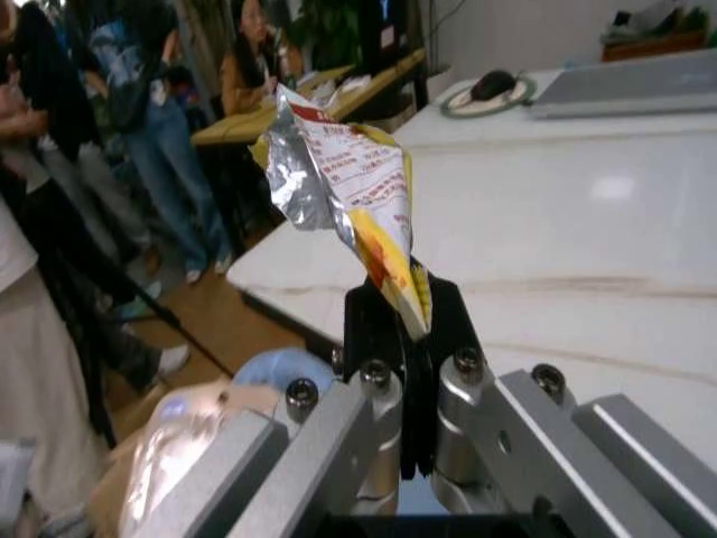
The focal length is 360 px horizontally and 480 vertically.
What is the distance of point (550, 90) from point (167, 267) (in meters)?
2.764

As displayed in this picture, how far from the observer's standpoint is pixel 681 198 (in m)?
0.408

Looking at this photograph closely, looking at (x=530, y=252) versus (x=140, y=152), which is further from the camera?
(x=140, y=152)

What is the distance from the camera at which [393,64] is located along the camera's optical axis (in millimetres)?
1655

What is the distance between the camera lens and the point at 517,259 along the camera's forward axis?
1.394 feet

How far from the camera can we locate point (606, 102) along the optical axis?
1.941 ft

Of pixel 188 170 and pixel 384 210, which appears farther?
pixel 188 170

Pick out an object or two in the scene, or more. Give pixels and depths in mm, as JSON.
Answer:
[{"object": "yellow wrapper", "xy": [353, 196], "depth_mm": 121}]

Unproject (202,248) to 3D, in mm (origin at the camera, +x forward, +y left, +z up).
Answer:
(2437, 1025, 118)

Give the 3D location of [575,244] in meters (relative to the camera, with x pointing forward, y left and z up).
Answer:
(0.410, -0.252, 0.023)

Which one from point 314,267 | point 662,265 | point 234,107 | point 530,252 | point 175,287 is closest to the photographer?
point 662,265

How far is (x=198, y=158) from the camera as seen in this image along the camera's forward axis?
2.093 m

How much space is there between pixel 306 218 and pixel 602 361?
29.4 centimetres

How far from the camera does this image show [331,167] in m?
0.127

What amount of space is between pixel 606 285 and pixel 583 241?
65mm

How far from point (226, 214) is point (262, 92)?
55.6 cm

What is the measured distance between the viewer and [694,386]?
267 millimetres

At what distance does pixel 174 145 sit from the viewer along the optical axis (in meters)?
2.013
